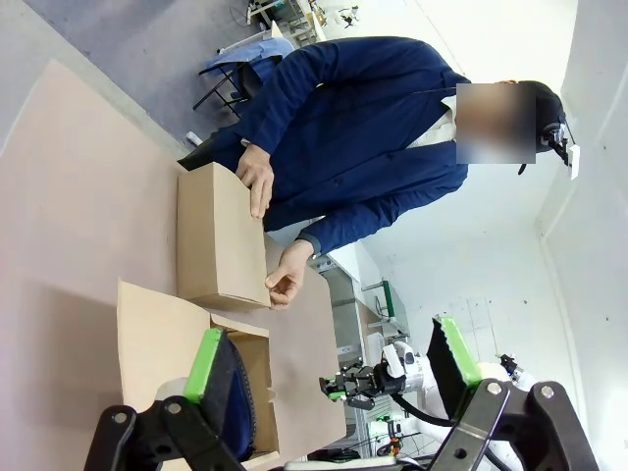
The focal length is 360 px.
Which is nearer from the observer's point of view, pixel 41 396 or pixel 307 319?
pixel 41 396

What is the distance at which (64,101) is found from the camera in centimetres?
39.9

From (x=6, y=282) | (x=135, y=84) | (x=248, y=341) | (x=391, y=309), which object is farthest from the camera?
(x=391, y=309)

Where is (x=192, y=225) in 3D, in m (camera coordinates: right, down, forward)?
(-0.208, -0.027, 0.589)

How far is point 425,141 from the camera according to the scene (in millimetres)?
786

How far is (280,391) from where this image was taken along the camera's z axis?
0.81 m

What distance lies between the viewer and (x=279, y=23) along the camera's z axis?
11.286ft

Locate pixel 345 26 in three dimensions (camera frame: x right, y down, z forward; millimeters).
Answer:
(329, -2191, 3190)

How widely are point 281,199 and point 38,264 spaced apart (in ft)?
2.10

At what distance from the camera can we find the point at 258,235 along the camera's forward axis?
717mm

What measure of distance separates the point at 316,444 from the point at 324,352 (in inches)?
12.79

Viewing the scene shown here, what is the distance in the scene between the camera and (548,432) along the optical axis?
0.07 meters

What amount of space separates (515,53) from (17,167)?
11.840ft

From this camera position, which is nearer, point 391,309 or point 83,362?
point 83,362

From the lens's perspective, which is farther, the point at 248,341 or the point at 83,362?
the point at 248,341

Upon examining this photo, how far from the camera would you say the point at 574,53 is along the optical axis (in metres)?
2.28

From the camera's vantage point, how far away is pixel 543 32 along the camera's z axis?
7.718 feet

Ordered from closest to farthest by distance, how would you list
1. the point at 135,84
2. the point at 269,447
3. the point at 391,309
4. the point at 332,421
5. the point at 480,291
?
the point at 269,447
the point at 332,421
the point at 135,84
the point at 391,309
the point at 480,291

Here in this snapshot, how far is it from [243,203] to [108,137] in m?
0.29

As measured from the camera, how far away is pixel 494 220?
11.523 ft

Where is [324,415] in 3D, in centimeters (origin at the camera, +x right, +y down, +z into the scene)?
(3.2, 53.7, 100.4)

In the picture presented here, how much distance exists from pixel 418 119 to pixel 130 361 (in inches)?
28.75

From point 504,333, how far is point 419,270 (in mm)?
1152
